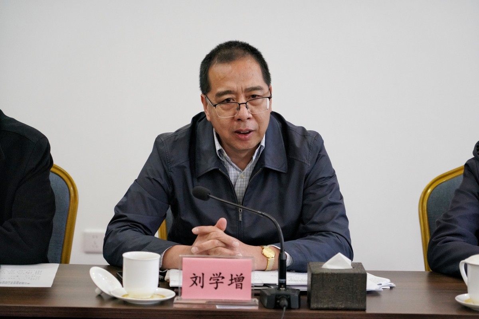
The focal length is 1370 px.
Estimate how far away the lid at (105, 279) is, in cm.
302.7
